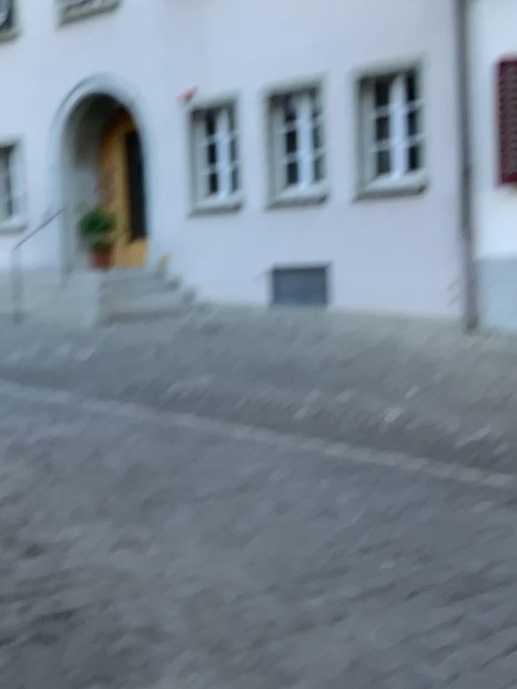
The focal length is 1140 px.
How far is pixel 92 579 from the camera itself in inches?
158

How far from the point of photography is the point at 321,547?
4554mm

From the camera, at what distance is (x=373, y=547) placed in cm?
460

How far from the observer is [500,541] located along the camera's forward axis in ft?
15.7

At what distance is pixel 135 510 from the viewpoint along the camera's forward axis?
16.2 ft

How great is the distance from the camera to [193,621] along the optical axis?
3633 millimetres

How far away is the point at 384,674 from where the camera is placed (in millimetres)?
3297
